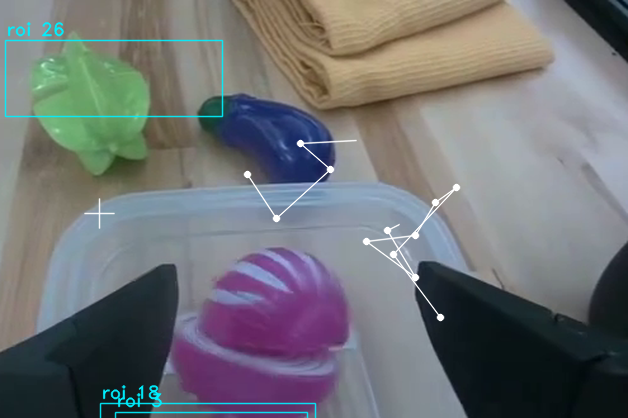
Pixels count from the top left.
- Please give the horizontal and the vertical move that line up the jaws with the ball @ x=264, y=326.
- The in-plane displacement between the gripper axis and the ball @ x=264, y=326 amounts to 0.9 cm left and 1.8 cm down.
